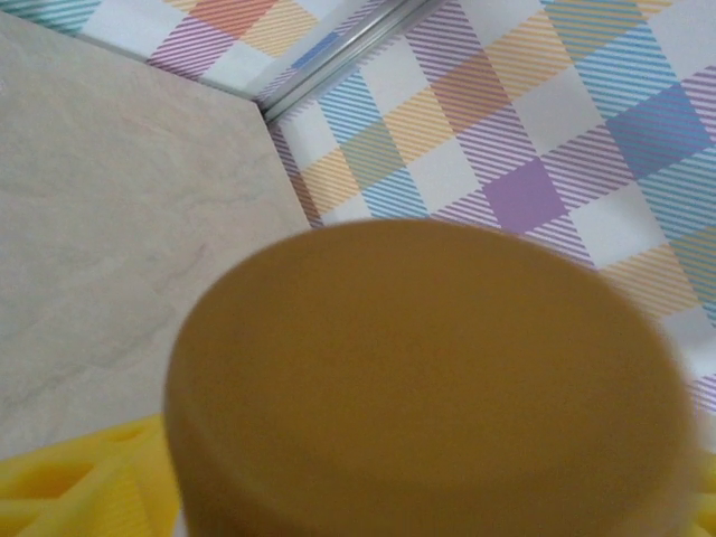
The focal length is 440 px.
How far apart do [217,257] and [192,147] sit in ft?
0.49

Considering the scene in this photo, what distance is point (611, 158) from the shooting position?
57.2cm

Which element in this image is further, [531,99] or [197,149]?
[531,99]

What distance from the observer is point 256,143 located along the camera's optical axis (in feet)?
2.19

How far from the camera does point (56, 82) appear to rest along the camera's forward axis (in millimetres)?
411

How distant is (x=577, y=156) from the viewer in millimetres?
589

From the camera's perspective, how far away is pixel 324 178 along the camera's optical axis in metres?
0.76

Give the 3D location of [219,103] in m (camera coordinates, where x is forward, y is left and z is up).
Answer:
(0.630, 0.190, 0.240)

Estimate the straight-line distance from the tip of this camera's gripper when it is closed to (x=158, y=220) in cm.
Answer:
41.1

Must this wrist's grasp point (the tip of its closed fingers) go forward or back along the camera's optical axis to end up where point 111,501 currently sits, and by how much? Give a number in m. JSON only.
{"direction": "back", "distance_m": 0.029}

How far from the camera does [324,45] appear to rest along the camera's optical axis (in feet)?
2.23

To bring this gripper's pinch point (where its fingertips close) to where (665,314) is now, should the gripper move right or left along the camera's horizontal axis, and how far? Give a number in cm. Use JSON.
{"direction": "right", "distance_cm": 40.5}

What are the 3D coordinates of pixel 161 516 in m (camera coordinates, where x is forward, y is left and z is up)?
(0.080, 0.035, -0.045)

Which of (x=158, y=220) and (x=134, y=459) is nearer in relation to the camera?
(x=134, y=459)

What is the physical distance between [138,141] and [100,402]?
0.913 feet

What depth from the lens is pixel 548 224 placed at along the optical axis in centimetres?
61.5

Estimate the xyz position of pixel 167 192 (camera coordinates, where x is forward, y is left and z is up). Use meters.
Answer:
(0.470, 0.198, 0.083)

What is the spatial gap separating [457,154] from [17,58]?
1.742ft

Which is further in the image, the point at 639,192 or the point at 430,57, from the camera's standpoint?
the point at 430,57

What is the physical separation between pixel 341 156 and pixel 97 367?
0.52 metres

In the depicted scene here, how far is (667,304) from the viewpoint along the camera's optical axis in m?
0.56

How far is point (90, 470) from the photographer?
0.07 metres

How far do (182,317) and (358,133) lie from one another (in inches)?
17.37

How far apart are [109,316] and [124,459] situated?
13.03 inches

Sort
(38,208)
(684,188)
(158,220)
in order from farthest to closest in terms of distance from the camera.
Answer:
(684,188) > (158,220) > (38,208)

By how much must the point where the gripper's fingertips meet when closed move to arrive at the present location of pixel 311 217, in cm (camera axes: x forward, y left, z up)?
(67.3, 7.0, 12.6)

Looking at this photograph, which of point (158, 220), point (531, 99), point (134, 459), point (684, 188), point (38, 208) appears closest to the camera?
point (134, 459)
